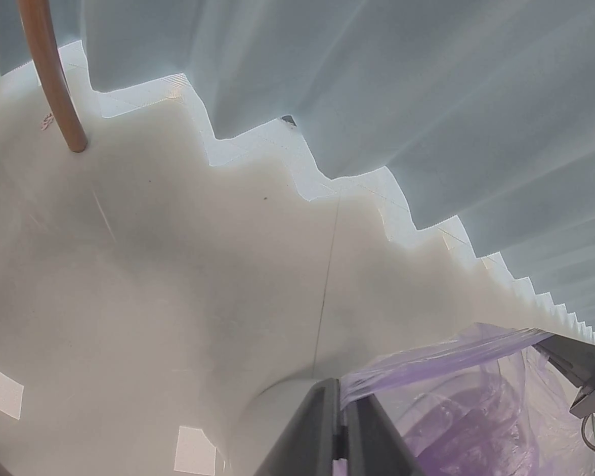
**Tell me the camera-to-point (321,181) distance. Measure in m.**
0.446

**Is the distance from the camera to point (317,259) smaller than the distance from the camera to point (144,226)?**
No.

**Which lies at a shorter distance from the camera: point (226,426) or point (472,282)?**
point (226,426)

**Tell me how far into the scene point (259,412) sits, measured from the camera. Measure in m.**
0.277

